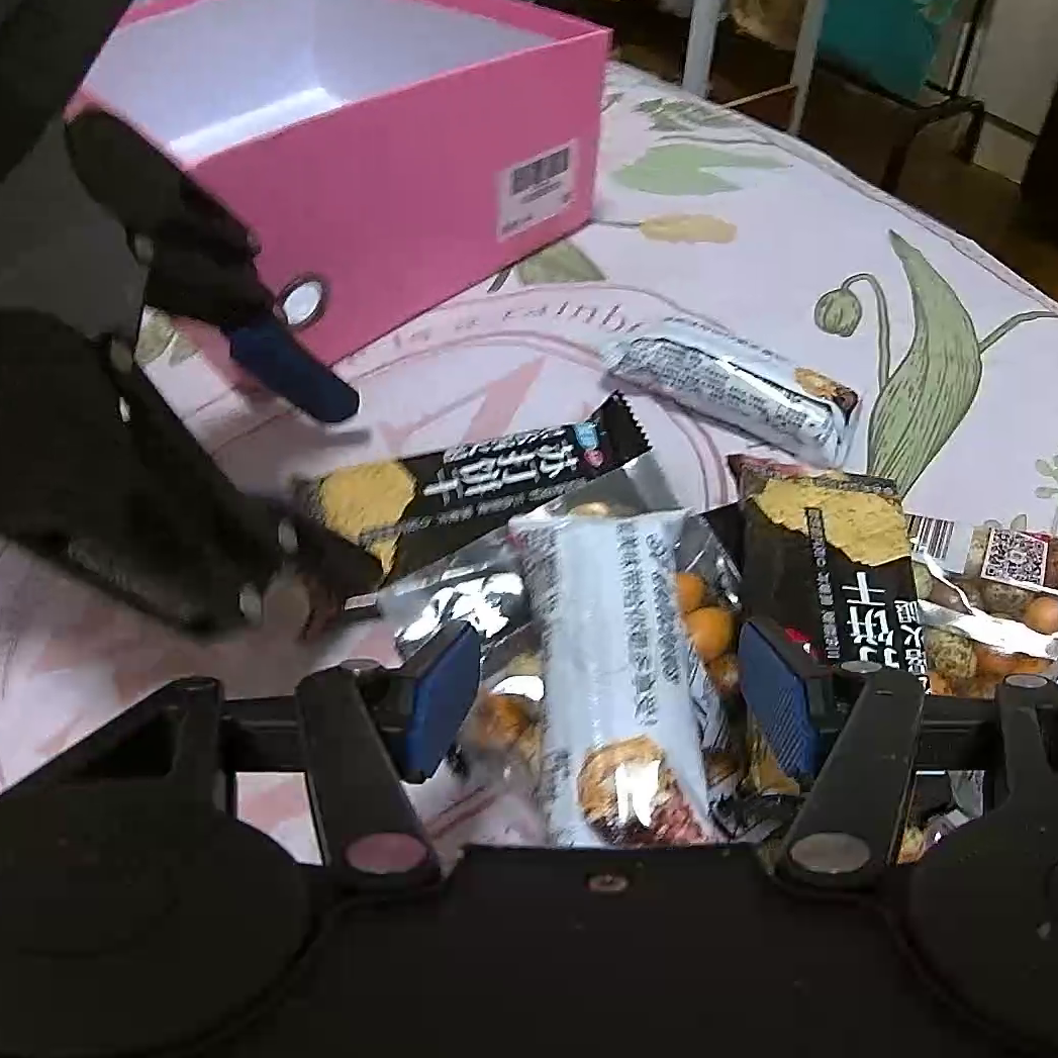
The breadth of the noodle packet at <731, 380> is about 33 millimetres.
Physically, the noodle packet at <731, 380> is about 94 millimetres in length.
The actual distance between the noodle packet at <731, 380> and the black packet at <411, 512> is close to 125 millimetres.
Judging by eye, the black packet at <411, 512> is 237 millimetres from the camera.
